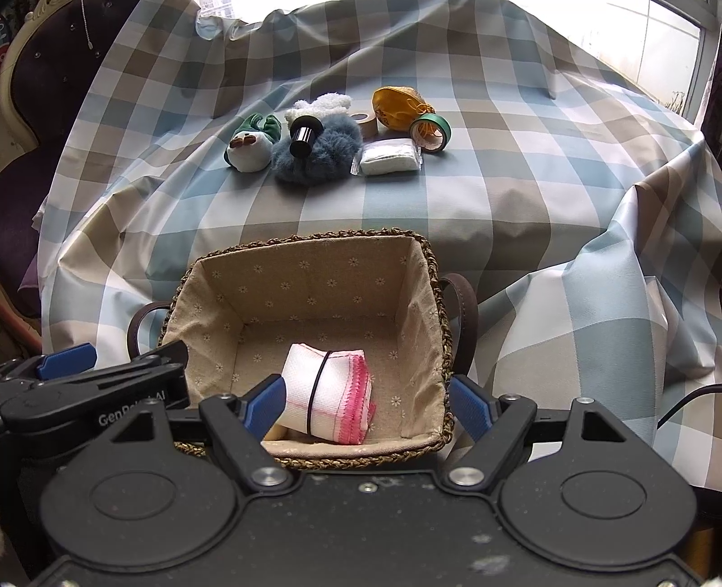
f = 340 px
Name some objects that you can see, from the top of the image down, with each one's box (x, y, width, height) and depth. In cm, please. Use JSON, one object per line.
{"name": "checkered tablecloth", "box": [38, 0, 684, 489], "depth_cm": 29.1}
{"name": "white fluffy plush", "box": [285, 93, 67, 32], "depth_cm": 40.4}
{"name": "brown tape roll", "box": [350, 112, 28, 27], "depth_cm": 38.8}
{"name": "green white plush toy", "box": [224, 113, 57, 59], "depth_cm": 34.7}
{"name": "green tape roll", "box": [409, 113, 43, 40], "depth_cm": 36.3}
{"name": "blue fluffy plush", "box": [271, 114, 91, 72], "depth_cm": 32.4}
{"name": "black cylinder", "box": [289, 115, 34, 43], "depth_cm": 32.4}
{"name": "white plastic-wrapped packet", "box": [351, 138, 71, 38], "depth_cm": 32.8}
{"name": "woven basket", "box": [128, 229, 349, 241], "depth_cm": 34.1}
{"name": "pink white folded cloth", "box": [277, 344, 99, 101], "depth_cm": 24.6}

